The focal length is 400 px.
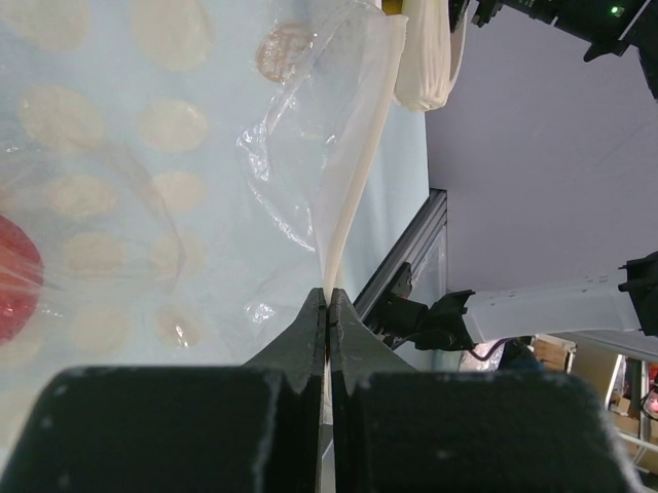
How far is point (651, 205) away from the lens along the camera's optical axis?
65.2 cm

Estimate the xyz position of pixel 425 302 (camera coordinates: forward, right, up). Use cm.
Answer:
(84.8, 20.6, -12.4)

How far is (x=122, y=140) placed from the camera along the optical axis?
0.782 feet

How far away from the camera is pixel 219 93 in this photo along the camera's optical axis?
11.51 inches

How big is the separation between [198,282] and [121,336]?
0.066m

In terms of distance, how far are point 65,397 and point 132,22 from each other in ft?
0.837

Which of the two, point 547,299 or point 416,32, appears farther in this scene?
point 547,299

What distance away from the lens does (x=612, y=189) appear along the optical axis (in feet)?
2.195

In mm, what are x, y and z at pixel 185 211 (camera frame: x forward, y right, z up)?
(287, -101, 23)

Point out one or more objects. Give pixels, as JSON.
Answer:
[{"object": "zipper", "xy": [358, 176]}]

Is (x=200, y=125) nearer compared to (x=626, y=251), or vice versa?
(x=200, y=125)

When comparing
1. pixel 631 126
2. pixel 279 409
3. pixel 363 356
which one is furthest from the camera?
pixel 631 126

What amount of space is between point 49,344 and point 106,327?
3.2 centimetres

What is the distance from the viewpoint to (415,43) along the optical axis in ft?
1.117

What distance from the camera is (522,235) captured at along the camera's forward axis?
0.807m

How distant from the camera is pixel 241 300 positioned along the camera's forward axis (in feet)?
1.161

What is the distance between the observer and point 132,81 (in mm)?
235

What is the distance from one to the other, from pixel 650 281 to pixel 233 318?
0.424 meters
